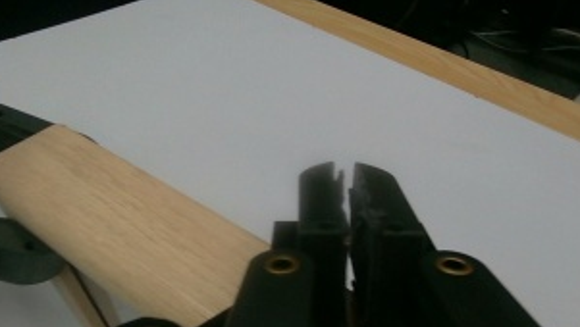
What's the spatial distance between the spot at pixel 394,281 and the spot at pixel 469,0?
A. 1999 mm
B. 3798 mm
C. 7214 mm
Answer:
A. 1999 mm
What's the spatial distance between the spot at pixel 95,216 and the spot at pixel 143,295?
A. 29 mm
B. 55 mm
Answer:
A. 29 mm
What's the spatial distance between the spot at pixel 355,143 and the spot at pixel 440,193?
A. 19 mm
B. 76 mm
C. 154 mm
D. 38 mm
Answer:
B. 76 mm
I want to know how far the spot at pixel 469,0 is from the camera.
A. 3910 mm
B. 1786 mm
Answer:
B. 1786 mm
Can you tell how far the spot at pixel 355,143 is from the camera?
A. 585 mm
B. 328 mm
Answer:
B. 328 mm
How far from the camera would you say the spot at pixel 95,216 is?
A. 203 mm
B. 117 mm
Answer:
B. 117 mm
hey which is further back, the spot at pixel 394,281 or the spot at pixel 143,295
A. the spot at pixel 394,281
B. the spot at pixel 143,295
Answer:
B. the spot at pixel 143,295
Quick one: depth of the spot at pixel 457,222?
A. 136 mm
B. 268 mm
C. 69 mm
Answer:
B. 268 mm
